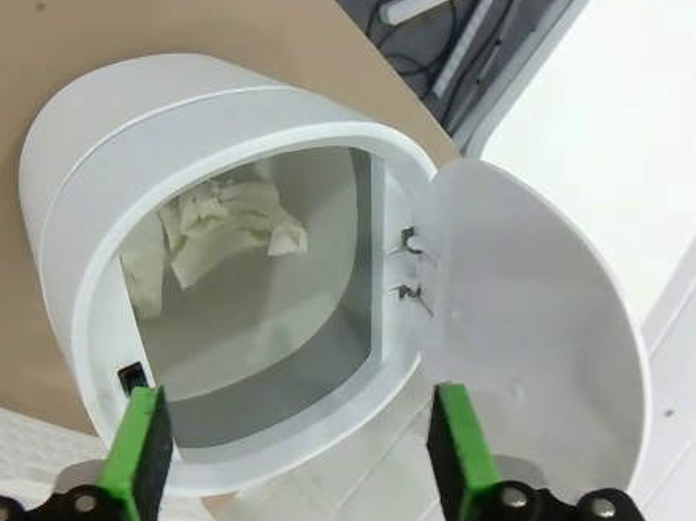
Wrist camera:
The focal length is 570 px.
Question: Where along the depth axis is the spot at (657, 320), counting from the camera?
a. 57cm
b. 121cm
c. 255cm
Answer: b. 121cm

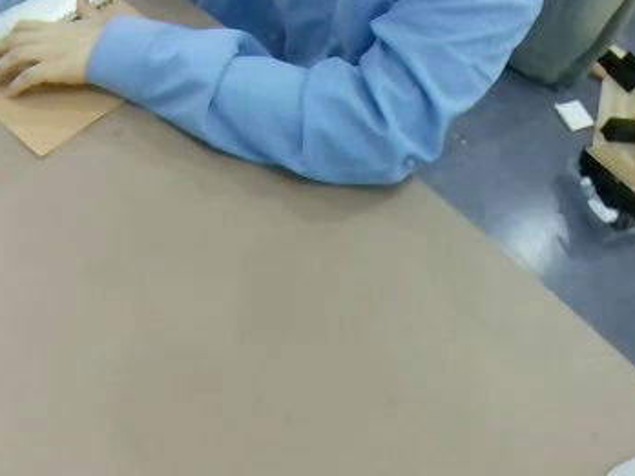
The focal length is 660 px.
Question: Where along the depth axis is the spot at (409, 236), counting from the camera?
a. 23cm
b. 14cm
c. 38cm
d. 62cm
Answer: d. 62cm

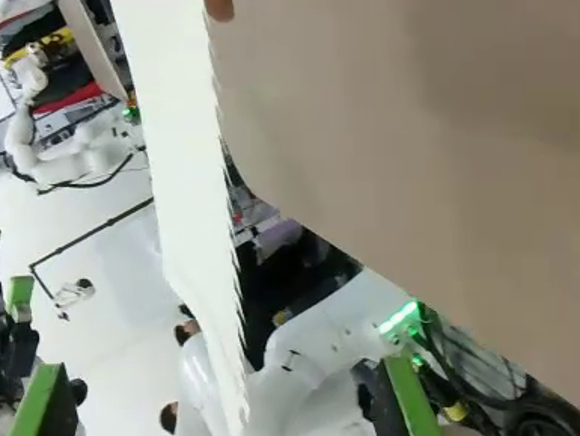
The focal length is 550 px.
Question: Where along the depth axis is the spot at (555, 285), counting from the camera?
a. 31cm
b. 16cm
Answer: a. 31cm

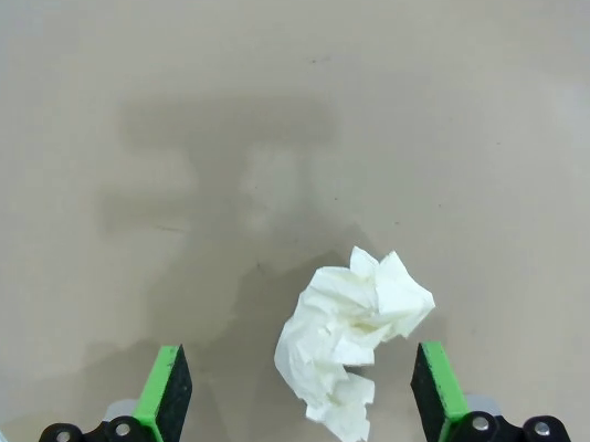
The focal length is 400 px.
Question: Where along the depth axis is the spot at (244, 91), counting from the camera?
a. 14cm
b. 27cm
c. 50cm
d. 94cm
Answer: a. 14cm

